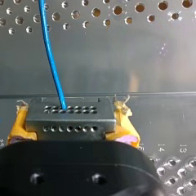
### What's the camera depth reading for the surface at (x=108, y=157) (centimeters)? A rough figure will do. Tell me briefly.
The camera depth at the surface at (x=108, y=157) is 8 centimeters.

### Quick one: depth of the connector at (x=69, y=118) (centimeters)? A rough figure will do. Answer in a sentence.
The camera sees the connector at (x=69, y=118) at a depth of 12 centimeters.

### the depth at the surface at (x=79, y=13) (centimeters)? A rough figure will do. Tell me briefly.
The surface at (x=79, y=13) sits 24 centimeters from the camera.

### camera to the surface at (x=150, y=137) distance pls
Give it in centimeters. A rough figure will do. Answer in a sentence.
In this image, the depth of the surface at (x=150, y=137) is roughly 25 centimeters.

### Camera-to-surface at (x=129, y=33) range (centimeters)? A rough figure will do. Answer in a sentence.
The range from the camera to the surface at (x=129, y=33) is 24 centimeters.

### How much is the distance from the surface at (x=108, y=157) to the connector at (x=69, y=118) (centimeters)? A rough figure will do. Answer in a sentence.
The connector at (x=69, y=118) lies at a distance from the surface at (x=108, y=157) of about 4 centimeters.

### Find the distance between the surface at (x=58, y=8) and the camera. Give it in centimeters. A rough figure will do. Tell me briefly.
The surface at (x=58, y=8) is at a depth of 24 centimeters.

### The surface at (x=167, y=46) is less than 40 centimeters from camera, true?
Yep

